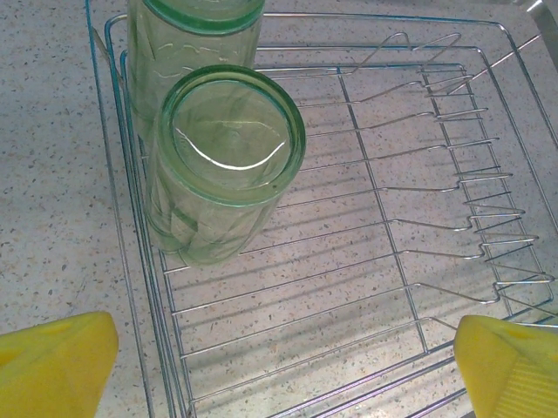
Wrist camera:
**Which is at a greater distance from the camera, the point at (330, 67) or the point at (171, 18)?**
The point at (330, 67)

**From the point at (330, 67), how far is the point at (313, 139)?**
9.2 cm

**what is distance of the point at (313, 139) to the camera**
33.8 cm

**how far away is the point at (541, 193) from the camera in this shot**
41.3 cm

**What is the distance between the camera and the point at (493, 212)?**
38.8 cm

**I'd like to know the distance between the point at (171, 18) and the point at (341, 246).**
23.5 cm

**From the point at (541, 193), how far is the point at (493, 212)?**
8.4 cm

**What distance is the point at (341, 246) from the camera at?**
31.8 cm

